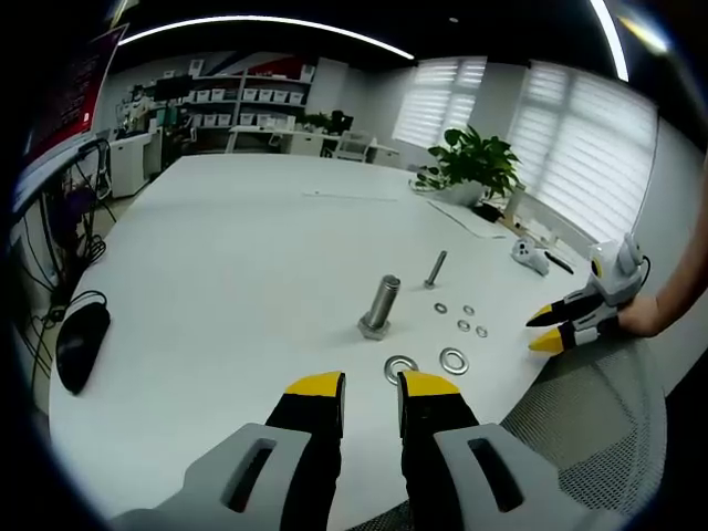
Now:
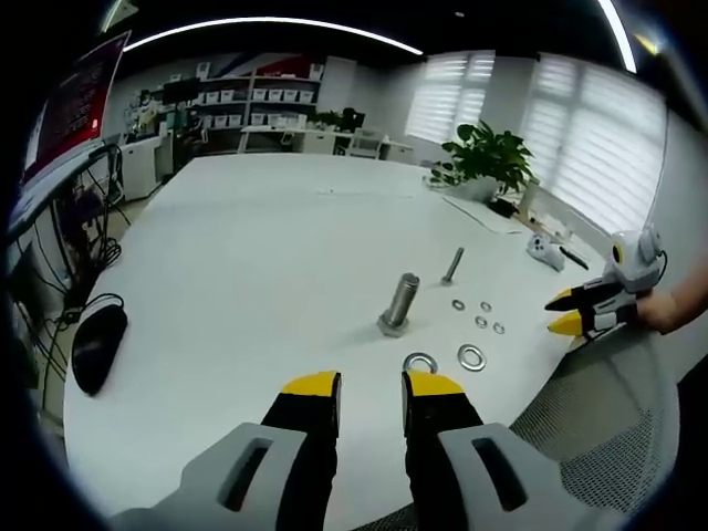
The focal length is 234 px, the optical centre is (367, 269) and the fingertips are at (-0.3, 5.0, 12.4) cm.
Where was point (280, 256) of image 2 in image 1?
[264, 256]
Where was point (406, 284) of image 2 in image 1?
[387, 286]
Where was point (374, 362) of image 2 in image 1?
[356, 364]
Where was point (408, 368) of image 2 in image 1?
[390, 370]
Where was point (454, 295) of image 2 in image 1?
[436, 299]
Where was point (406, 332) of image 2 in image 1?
[387, 335]
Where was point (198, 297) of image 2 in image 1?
[184, 296]
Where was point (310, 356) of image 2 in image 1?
[295, 358]
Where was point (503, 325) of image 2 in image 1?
[486, 329]
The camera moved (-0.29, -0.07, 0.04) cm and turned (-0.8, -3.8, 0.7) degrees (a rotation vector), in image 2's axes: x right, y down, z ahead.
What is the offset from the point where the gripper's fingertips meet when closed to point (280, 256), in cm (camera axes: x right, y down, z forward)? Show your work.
In image 1: (264, 256)
Lens distortion: small
Corrected for the turn = (264, 256) rotated by (0.8, 3.8, -0.7) degrees = (282, 254)
Parallax in x = 282 − 280 = 2 px, too small to triangulate
Depth by eye ≈ 31.1 cm
Right of the camera ≈ -12.1 cm
Down from the camera ≈ -1.9 cm
From the fingertips = (right, down, depth) − fingertips = (-12.1, -1.9, 31.1) − (-0.3, 5.0, 12.4) = (-11.8, -6.9, 18.7) cm
Between the fingers? no
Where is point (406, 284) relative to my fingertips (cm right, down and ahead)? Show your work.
In image 1: (387, 286)
Lens distortion: small
Corrected for the turn = (387, 286) rotated by (0.8, 3.8, -0.7) degrees = (403, 282)
Parallax in x = 403 − 406 = -3 px, too small to triangulate
Depth by eye ≈ 20.9 cm
Right of the camera = (x − centre x) × depth ÷ focal length = (406 − 367) × 20.9 ÷ 234 = 3.5 cm
Down from the camera = (y − centre y) × depth ÷ focal length = (284 − 269) × 20.9 ÷ 234 = 1.3 cm
From the fingertips = (right, down, depth) − fingertips = (3.5, 1.3, 20.9) − (-0.3, 5.0, 12.4) = (3.8, -3.7, 8.5) cm
Between the fingers? no
